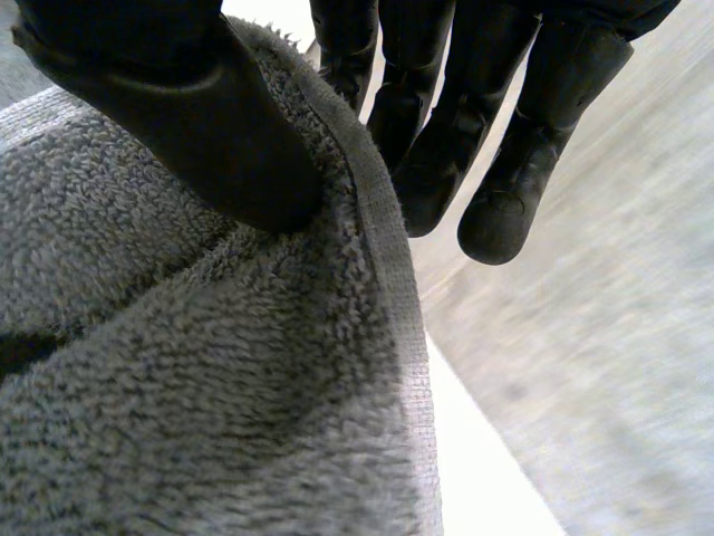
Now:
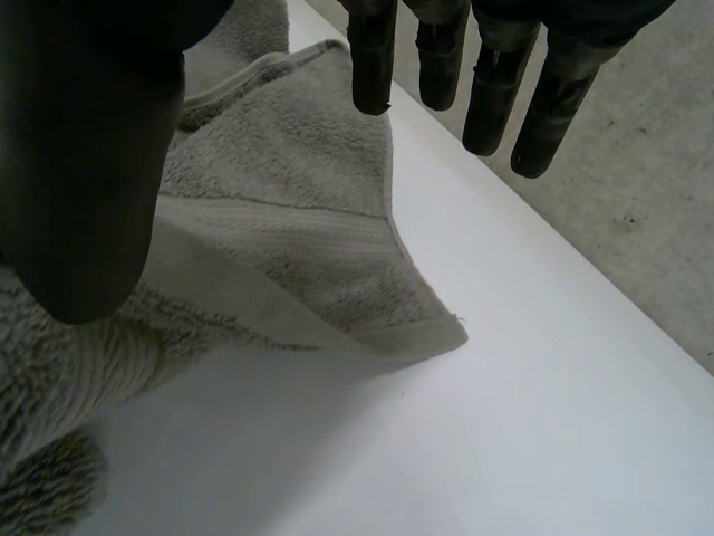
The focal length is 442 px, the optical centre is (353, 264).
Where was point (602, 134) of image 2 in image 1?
[504, 307]
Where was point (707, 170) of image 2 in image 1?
[581, 360]
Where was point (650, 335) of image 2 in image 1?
[520, 503]
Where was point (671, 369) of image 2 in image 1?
out of view
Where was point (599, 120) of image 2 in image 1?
[503, 294]
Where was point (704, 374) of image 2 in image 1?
out of view
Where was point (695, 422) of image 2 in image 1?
out of view
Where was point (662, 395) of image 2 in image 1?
out of view
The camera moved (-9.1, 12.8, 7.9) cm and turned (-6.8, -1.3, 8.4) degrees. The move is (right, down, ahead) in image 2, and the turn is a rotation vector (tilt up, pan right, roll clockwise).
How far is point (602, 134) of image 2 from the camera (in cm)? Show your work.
Same point in image 1: (504, 307)
Lens distortion: small
Corrected for the turn = (504, 307) rotated by (6.8, 1.3, -8.4) degrees = (516, 231)
Disparity in y = 231 − 134 = 97 px
Pixels from centre = 231 − 264 = -33 px
Depth = (focal length × move down − pixels from centre × move ahead) / disparity = (442 × 12.8 − (-33) × 7.9) / 97 = (5657.6 − (-260.7)) / 97 = 5918.3 / 97 = 61.0 cm
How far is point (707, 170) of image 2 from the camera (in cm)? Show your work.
Same point in image 1: (581, 360)
Lens distortion: small
Corrected for the turn = (581, 360) rotated by (6.8, 1.3, -8.4) degrees = (598, 272)
Disparity in x = 598 − 707 = -109 px
Pixels from centre = 598 − 353 = 245 px
Depth = (focal length × move right − pixels from centre × move ahead) / disparity = (442 × (-9.1) − 245 × 7.9) / (-109) = (-4022.2 − 1935.5) / (-109) = -5957.7 / (-109) = 54.7 cm
